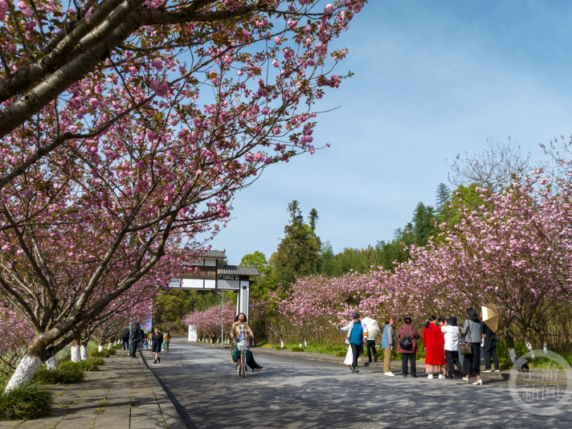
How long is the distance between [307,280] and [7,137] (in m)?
35.1

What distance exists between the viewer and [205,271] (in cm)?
4895

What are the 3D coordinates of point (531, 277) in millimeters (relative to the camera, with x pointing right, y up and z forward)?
(7917, -2035, 15620)

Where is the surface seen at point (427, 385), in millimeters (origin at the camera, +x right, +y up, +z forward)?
(3488, -4200, 11916)

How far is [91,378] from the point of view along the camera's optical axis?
13462mm

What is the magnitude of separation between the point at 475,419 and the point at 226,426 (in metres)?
3.62

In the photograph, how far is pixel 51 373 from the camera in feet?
39.2

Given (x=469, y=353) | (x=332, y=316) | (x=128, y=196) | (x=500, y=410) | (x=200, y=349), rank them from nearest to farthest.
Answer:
(x=500, y=410), (x=128, y=196), (x=469, y=353), (x=332, y=316), (x=200, y=349)

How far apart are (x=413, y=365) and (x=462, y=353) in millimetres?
2270

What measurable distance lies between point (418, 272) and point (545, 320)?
484cm

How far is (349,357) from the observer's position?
15.9 m

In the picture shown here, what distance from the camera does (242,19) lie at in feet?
19.0

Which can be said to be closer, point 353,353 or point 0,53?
point 0,53

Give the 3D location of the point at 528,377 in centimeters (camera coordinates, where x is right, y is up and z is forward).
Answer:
(625, -422, 1250)

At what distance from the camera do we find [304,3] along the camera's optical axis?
18.9 feet

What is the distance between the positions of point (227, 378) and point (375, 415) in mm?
7737

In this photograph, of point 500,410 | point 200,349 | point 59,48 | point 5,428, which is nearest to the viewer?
point 59,48

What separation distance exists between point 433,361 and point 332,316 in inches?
830

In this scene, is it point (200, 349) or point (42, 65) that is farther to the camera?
point (200, 349)

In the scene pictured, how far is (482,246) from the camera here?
651 inches

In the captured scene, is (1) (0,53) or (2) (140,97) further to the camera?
(2) (140,97)

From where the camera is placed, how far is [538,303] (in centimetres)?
1628

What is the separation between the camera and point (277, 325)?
4800 centimetres
